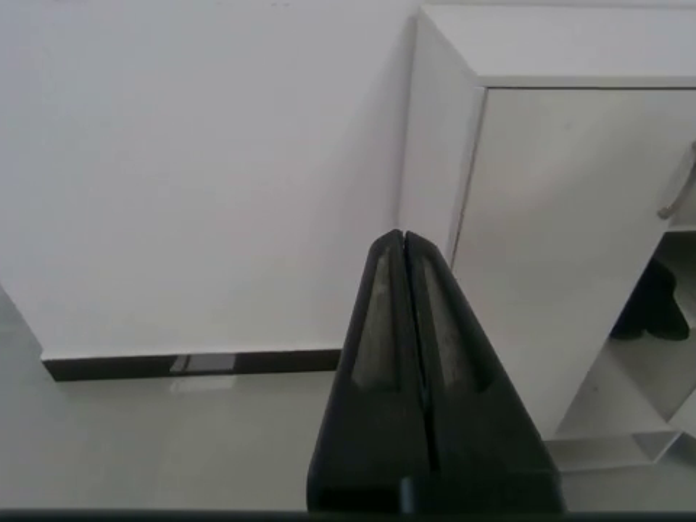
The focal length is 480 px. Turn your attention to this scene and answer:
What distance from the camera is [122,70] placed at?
0.628m

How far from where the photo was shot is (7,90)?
63.7 cm

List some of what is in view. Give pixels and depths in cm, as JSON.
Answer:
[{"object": "closed door", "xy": [570, 248], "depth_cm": 52.0}, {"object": "cabinet", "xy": [628, 42], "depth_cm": 47.2}]

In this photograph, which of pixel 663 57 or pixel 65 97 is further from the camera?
pixel 65 97

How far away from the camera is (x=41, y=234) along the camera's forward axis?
788 mm

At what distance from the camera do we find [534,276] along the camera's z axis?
54.5cm

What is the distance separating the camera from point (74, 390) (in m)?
1.009

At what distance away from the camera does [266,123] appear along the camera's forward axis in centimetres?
68.5

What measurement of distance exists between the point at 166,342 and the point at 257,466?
311 millimetres

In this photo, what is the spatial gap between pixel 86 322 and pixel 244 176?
47.3 centimetres

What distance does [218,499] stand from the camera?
848mm

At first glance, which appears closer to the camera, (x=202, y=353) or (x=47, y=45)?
(x=47, y=45)

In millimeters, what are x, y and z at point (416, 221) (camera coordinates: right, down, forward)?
(94, -54, 640)

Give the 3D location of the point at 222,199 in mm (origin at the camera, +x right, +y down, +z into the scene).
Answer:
(-200, -99, 762)

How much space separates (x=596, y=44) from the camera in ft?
1.527

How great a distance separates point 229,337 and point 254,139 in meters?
0.447

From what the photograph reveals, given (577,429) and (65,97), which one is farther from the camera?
(577,429)

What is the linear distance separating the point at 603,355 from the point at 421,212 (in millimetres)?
583
